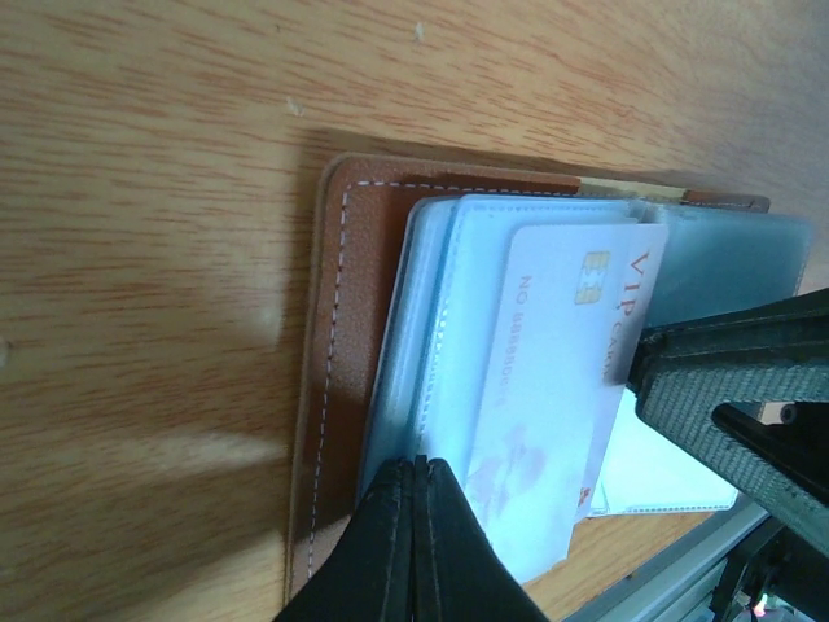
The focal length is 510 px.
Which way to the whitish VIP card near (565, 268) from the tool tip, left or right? right
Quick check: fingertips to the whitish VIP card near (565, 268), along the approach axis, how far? 0.020 m
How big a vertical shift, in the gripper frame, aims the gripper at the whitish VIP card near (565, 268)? up: 0.036 m
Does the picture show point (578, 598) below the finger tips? yes
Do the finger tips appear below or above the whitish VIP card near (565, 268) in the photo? below
